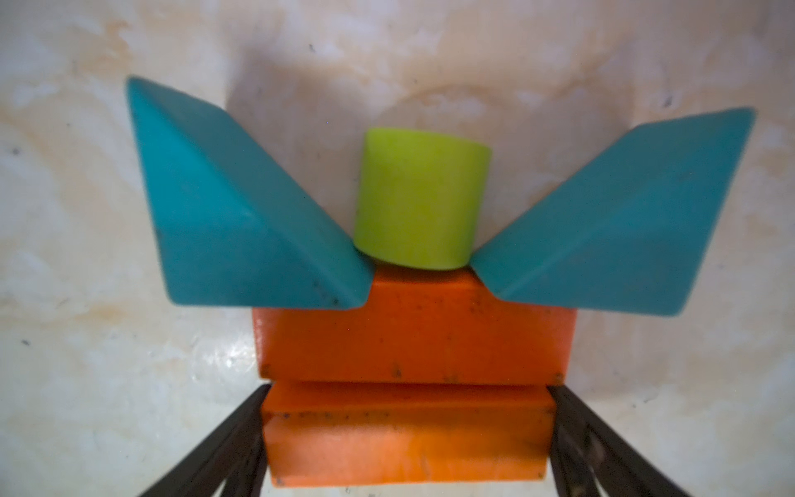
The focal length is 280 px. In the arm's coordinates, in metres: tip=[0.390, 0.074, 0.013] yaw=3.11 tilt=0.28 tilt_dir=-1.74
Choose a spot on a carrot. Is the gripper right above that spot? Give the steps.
Carrot: pixel (413, 301)
Spot straight below the gripper: (398, 405)
Offset right in the image: about 0.003 m
Offset up in the image: about 0.040 m
Image right, in the arm's axes = (cos(yaw), sin(yaw)) = (cos(3.11), sin(3.11)) = (-1.000, 0.032)
Image up, in the arm's axes = (-sin(yaw), cos(yaw)) = (-0.032, -1.000)
Move = offset right * image right + offset up * image up = 0.003 * (-1.000, 0.032) + 0.040 * (-0.032, -1.000) = (-0.004, -0.040) m
New position = tip + move = (0.390, 0.074) + (-0.004, -0.040) = (0.386, 0.034) m
Length of the move = sqrt((-0.004)^2 + (-0.040)^2) = 0.040 m
Lined up (within 0.02 m)? 0.040 >= 0.02, so no
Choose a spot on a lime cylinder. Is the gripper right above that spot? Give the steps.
Lime cylinder: pixel (421, 202)
Spot straight below the gripper: (398, 405)
Offset right in the image: about 0.004 m
Offset up in the image: about 0.064 m
Image right, in the arm's axes = (cos(yaw), sin(yaw)) = (cos(3.11), sin(3.11)) = (-1.000, 0.032)
Image up, in the arm's axes = (-sin(yaw), cos(yaw)) = (-0.032, -1.000)
Move = offset right * image right + offset up * image up = 0.004 * (-1.000, 0.032) + 0.064 * (-0.032, -1.000) = (-0.006, -0.064) m
New position = tip + move = (0.390, 0.074) + (-0.006, -0.064) = (0.384, 0.010) m
Length of the move = sqrt((-0.006)^2 + (-0.064)^2) = 0.064 m
Lined up (within 0.02 m)? 0.064 >= 0.02, so no
